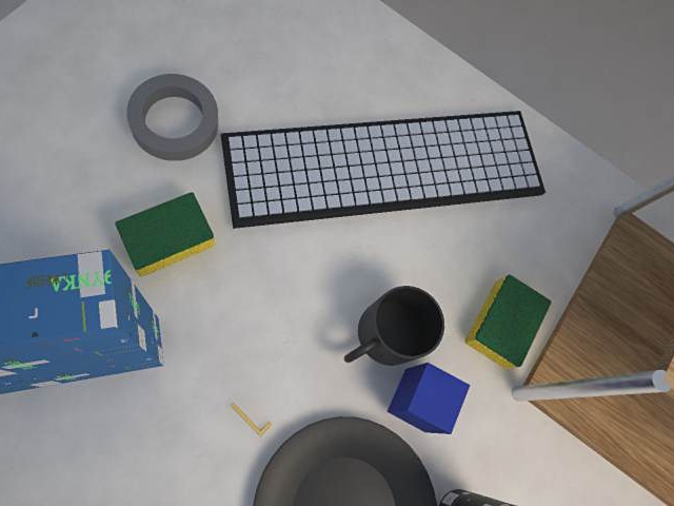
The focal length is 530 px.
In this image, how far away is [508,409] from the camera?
0.668 meters

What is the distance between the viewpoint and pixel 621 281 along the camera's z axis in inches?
28.98

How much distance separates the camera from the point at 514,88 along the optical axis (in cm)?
191.0

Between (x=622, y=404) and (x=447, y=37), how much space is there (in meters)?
1.565

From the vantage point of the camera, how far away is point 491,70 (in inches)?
75.41

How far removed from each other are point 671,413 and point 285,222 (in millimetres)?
540

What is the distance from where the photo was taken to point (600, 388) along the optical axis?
0.516 m

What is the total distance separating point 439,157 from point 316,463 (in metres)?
0.426

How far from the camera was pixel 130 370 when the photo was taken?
0.585 meters

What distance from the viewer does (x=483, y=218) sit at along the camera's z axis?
741 millimetres

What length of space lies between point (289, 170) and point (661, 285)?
20.71 inches

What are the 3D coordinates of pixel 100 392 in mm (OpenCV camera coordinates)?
(-265, 156, 584)

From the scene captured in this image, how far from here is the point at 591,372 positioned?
68.9 centimetres

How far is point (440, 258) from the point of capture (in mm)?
711

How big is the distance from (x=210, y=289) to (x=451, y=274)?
0.311 metres

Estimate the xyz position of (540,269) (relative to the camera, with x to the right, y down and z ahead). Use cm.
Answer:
(27.3, 2.2, 73.5)

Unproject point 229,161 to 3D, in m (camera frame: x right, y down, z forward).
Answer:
(-0.139, -0.117, 0.680)

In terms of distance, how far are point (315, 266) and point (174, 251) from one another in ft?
0.575
